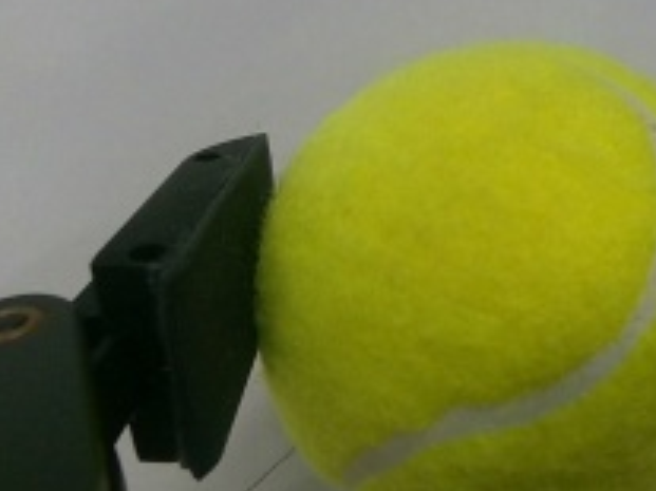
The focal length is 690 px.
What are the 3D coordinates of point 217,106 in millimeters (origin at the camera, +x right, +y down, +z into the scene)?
(-23, -30, 154)

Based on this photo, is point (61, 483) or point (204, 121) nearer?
point (61, 483)

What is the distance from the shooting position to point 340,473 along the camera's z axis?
0.070 metres

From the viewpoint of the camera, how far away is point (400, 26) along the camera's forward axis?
159 millimetres

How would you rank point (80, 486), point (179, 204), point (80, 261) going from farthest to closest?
1. point (80, 261)
2. point (179, 204)
3. point (80, 486)

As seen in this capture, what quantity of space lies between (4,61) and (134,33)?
27 millimetres

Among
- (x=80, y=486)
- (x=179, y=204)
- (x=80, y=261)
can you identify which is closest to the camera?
(x=80, y=486)

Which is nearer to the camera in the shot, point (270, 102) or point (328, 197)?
point (328, 197)

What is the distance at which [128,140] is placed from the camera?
5.99 inches

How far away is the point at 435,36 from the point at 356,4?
2.0 centimetres

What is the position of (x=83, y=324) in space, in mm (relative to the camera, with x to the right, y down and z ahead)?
(-26, 9, 81)

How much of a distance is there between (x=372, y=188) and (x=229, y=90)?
0.100m

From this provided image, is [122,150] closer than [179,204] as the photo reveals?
No

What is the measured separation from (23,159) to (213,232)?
85 millimetres

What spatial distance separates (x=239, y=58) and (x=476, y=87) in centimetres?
10.4

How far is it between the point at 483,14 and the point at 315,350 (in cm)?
11.9

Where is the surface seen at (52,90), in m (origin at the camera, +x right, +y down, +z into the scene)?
(-0.057, -0.033, 0.158)

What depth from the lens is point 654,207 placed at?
0.056 meters

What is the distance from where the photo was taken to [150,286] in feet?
0.243

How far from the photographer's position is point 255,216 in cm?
9.6

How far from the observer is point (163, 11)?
16.4 cm

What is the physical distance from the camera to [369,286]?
61 mm

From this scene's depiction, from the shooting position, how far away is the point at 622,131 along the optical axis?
5.9 cm
